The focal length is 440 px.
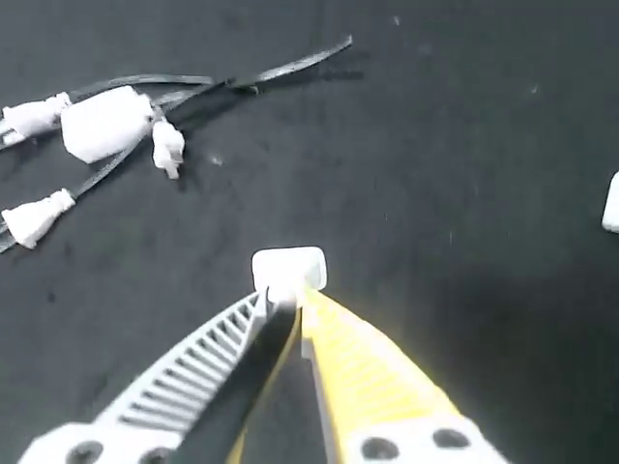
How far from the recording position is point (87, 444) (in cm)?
7.1

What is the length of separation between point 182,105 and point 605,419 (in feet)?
0.934

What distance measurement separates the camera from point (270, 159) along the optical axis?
263mm

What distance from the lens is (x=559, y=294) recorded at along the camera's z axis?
21.5cm

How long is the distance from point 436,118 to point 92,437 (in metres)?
0.234

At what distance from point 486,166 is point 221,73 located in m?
0.174

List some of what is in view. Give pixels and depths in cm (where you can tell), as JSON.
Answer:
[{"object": "small white block", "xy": [288, 270]}, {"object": "white socket block", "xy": [107, 122], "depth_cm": 27.0}]

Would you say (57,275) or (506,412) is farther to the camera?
(57,275)

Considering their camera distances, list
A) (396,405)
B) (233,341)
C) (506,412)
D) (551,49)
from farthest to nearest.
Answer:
1. (551,49)
2. (506,412)
3. (233,341)
4. (396,405)

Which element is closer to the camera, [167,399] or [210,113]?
[167,399]

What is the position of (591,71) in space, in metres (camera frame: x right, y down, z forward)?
(0.164, -0.087, 0.246)

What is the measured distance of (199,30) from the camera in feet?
0.992

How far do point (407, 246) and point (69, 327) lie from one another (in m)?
0.197

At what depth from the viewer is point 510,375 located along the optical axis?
8.22 inches

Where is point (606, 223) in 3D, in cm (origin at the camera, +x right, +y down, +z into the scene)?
(15.1, -0.2, 21.6)

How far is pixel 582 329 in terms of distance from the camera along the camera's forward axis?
20.9 centimetres

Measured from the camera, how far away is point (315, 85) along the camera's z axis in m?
0.273

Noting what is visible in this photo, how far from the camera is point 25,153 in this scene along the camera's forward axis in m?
0.297
